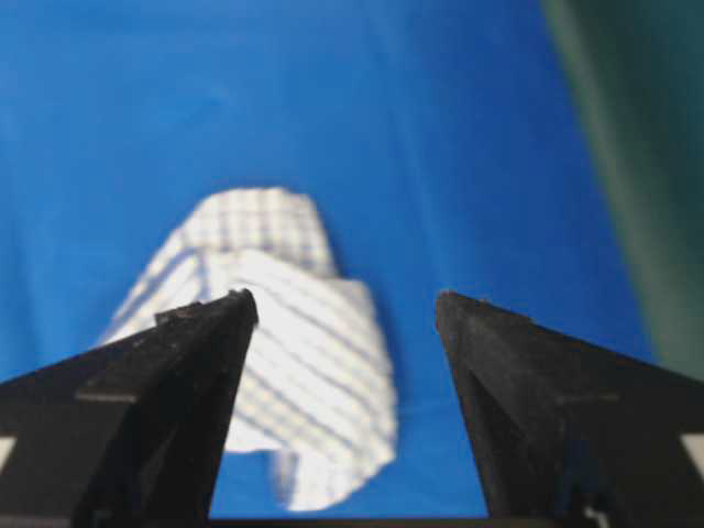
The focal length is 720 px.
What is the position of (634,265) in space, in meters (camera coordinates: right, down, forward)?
(0.225, -0.007, 0.561)

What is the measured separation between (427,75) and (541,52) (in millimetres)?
107

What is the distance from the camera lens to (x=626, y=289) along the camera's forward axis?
1.828 feet

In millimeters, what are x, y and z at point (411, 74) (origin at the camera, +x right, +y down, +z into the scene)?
(51, -158, 563)

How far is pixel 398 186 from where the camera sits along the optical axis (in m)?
0.54

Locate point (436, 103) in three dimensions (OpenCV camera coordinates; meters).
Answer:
(0.070, -0.134, 0.562)

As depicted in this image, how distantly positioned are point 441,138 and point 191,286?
227 mm

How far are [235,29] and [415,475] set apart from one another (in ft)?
1.15

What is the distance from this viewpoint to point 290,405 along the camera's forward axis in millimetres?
461

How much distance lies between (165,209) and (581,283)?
31.5cm

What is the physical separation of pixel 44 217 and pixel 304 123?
7.62 inches

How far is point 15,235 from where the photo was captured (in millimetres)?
468

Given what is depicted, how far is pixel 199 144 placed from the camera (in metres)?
0.51

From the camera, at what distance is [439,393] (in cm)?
50.3

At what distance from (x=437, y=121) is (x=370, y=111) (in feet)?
0.18

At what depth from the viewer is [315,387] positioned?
1.534 ft

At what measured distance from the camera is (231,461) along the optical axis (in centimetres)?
46.5

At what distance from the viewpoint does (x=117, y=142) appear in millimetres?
497
